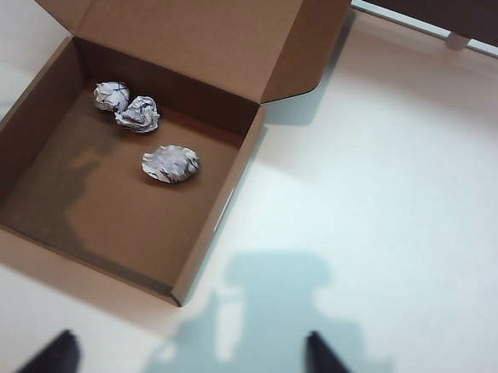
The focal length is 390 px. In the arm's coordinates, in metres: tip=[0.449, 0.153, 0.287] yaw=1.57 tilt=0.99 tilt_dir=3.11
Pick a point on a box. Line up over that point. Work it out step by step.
Box: at (217, 216)
Going straight down, the gripper lands at: (204, 368)
Error right in the picture ~ 0.005 m
Error up in the picture ~ 0.111 m
Picture right, in the arm's axes = (cos(yaw), sin(yaw)) = (cos(1.57), sin(1.57)) = (0.001, 1.000)
Picture up, in the arm's axes = (-sin(yaw), cos(yaw)) = (-1.000, 0.001)
Move = error right * picture right + error up * picture up = 0.005 * (0.001, 1.000) + 0.111 * (-1.000, 0.001) = (-0.111, 0.005) m
Target = tip + move = (0.449, 0.153) + (-0.111, 0.005) = (0.338, 0.158) m
Length of the move = sqrt((-0.111)**2 + 0.005**2) = 0.111 m
Lined up to begin with (within 0.02 m)? 0.111 >= 0.02, so no
